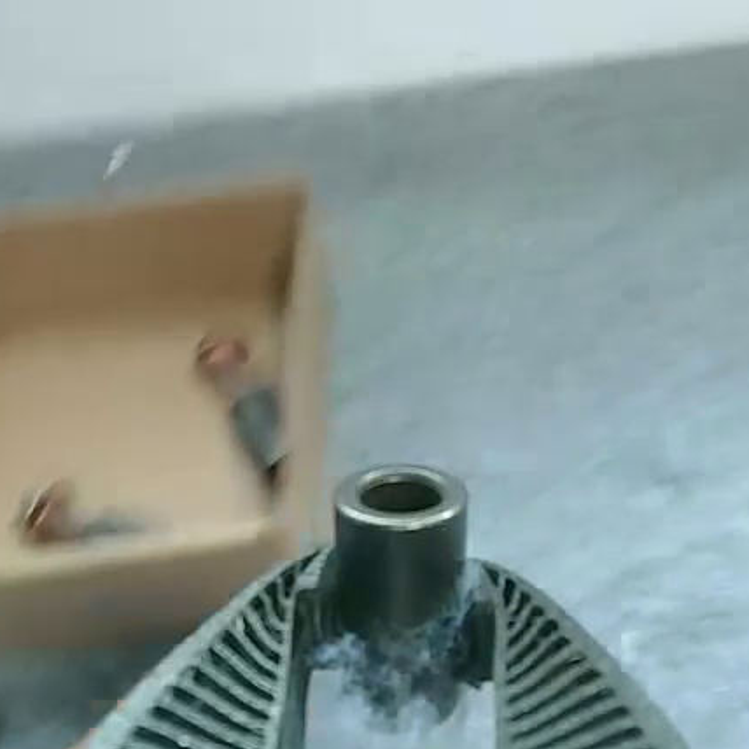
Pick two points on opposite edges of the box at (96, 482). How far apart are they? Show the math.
True size ≈ 16.3 cm
Edges: (96, 205), (96, 643)
Apparent size = 643 - 205 = 438 px
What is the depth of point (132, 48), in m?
0.400
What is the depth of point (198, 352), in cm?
31.2
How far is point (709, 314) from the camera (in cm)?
30.4
